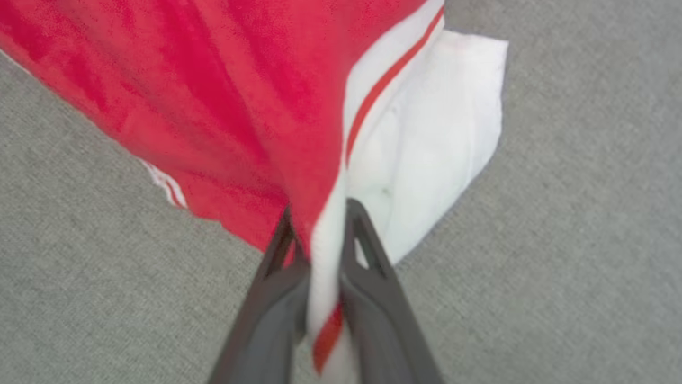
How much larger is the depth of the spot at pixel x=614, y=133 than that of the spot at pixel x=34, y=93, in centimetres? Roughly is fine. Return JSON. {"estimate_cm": 3}
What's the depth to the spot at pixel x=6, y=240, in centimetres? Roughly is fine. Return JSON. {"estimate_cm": 17}
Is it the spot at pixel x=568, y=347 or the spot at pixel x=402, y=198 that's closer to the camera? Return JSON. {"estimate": "spot at pixel x=402, y=198"}
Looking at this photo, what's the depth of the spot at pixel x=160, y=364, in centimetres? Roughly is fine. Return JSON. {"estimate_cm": 18}
